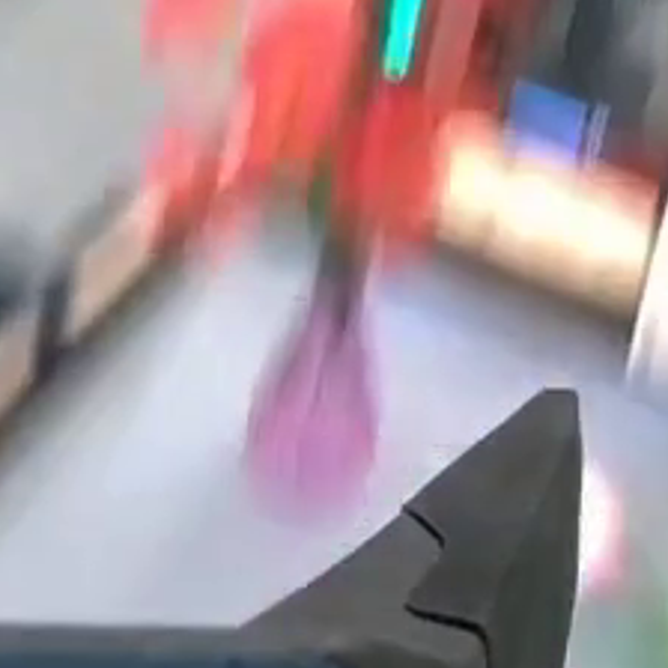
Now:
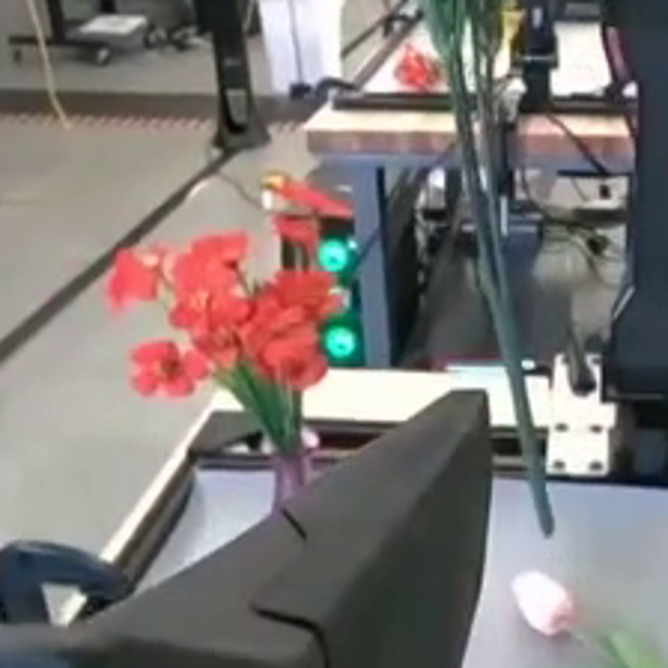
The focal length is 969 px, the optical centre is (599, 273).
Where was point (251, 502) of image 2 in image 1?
[267, 282]
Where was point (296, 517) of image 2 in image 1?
on the gripper
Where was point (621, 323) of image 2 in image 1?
out of view
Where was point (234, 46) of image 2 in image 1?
out of view
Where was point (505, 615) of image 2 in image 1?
hidden
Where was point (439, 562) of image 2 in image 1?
on the gripper
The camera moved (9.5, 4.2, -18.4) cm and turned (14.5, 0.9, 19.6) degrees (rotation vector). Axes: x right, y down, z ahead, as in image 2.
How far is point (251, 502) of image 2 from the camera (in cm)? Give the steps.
In image 1: (267, 282)
Lens distortion: small
With the camera's turn undone = (267, 282) rotated by (-14.5, -0.9, -19.6) degrees = (300, 652)
Disparity in y = 652 - 502 = 150 px
Pixels from centre = 652 - 273 = 379 px
Depth = (focal length × move down - pixels from centre × move ahead) / disparity = (969 × 4.2 - 379 × (-18.4)) / 150 = (4069.8 - (-6973.6)) / 150 = 11043.4 / 150 = 73.6 cm
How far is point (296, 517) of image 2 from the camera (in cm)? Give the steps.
In image 1: it moves with the camera, so can't triangulate
Depth ≈ 7.2 cm
